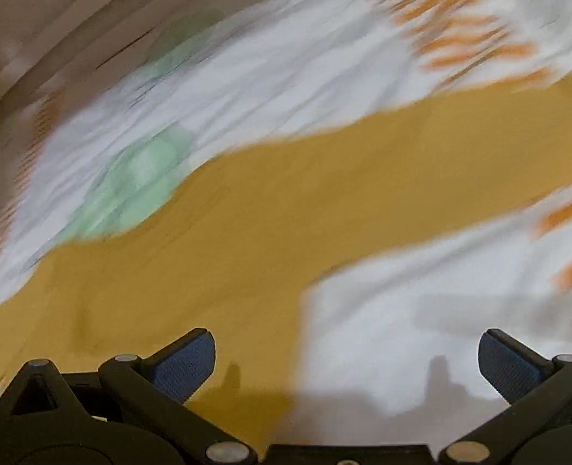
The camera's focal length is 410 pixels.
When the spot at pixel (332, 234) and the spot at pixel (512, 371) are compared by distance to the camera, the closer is the spot at pixel (512, 371).
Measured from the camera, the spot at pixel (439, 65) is 28.3 centimetres away.
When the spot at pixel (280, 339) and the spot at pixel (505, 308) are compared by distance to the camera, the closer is the spot at pixel (505, 308).
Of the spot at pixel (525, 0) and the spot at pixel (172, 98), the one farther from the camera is the spot at pixel (172, 98).
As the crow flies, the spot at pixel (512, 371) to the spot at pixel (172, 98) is 50.0 centimetres.
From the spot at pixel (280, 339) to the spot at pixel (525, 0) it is 36.2 centimetres.
